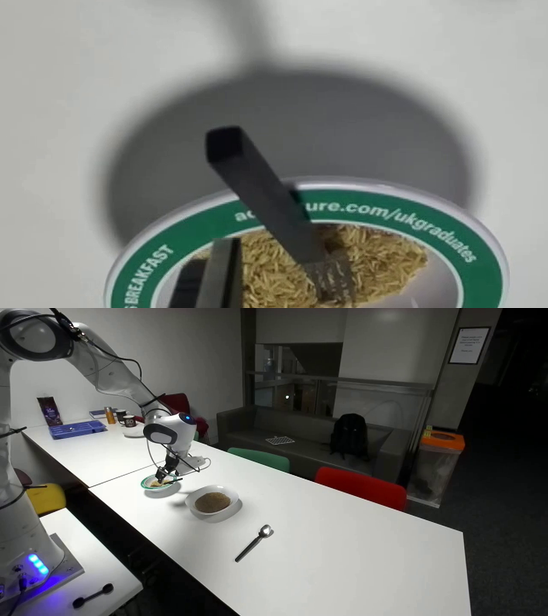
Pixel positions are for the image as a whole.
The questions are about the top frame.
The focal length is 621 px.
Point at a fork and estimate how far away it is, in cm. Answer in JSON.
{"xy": [284, 220], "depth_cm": 18.5}
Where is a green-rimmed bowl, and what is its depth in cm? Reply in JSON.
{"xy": [484, 274], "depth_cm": 24.4}
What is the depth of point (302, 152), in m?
0.256
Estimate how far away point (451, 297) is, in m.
0.266
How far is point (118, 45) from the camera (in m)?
0.215
